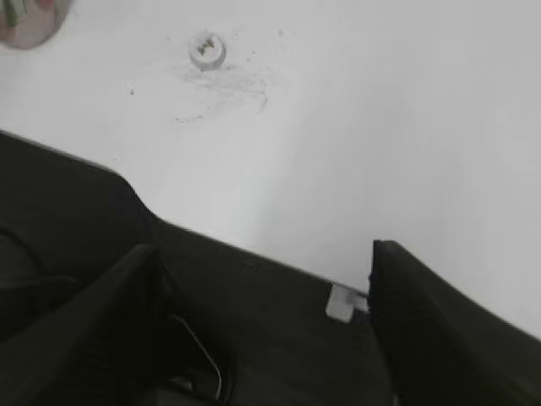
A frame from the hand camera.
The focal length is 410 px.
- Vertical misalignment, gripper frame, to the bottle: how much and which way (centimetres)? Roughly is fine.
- Looks like 6 cm up.
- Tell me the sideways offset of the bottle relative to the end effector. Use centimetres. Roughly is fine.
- For the bottle: 19 cm to the left.
